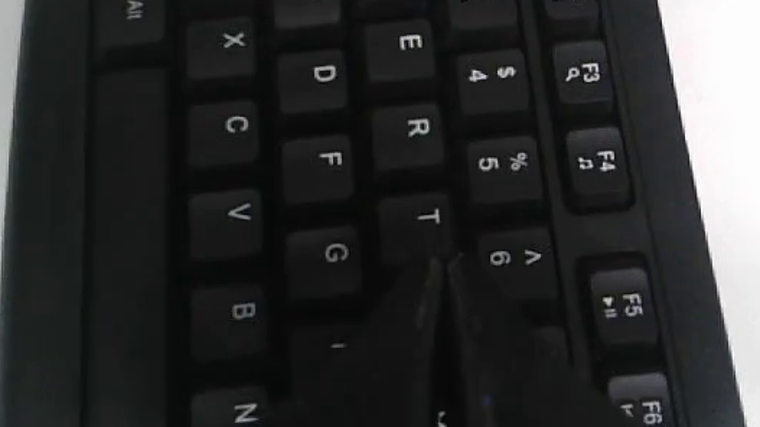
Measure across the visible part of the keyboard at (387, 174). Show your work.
Real span ≈ 14.3 cm
Edges: (12, 174), (690, 174)
Apparent span = 690 - 12 = 678 px
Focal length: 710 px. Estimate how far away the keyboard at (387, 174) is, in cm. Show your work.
Distance = focal length * real span / apparent span = 710 * 14.3 / 678 = 15.0 cm
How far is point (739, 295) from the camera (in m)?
0.157
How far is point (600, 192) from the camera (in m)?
0.142
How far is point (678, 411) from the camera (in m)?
0.133
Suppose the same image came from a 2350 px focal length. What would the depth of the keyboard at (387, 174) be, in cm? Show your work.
Distance = focal length * real span / apparent span = 2350 * 14.3 / 678 = 49.6 cm
